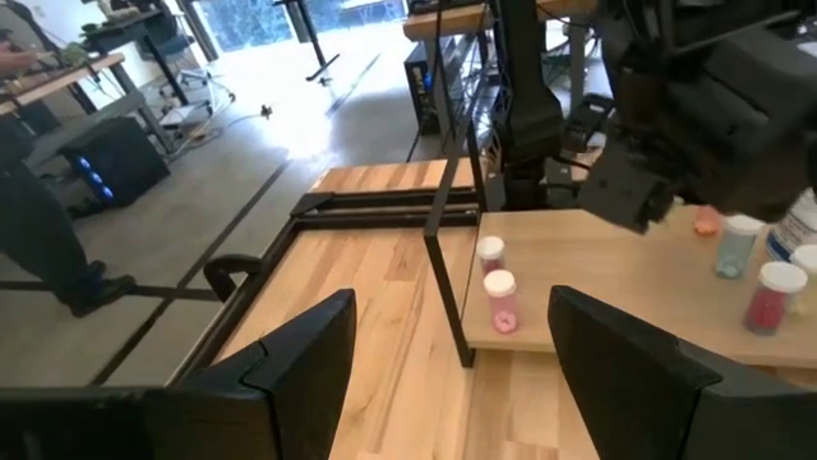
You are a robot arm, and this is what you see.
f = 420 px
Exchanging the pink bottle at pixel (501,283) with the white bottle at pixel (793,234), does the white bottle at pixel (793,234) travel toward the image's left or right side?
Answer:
Left.
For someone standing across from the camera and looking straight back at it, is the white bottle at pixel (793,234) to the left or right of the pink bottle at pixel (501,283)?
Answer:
Left.
